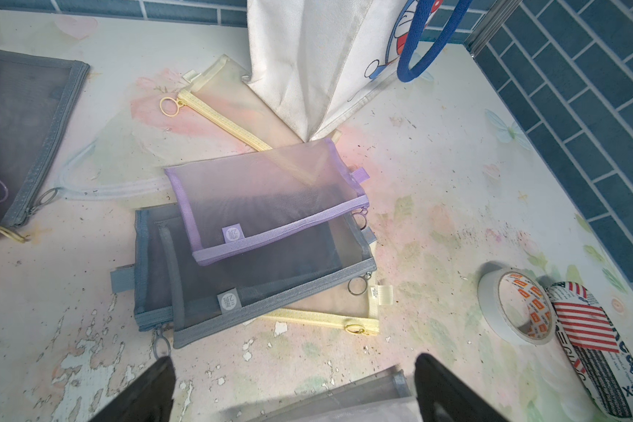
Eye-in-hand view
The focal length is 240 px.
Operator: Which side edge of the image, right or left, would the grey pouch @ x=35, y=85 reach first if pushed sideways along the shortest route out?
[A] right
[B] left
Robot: [B] left
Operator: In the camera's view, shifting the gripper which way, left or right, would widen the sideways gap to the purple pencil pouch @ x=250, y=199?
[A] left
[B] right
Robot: [B] right
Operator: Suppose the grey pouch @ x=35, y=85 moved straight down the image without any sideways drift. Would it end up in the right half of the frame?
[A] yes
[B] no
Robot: [B] no
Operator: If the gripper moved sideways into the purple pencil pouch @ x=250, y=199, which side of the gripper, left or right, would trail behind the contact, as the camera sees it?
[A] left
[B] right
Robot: [B] right
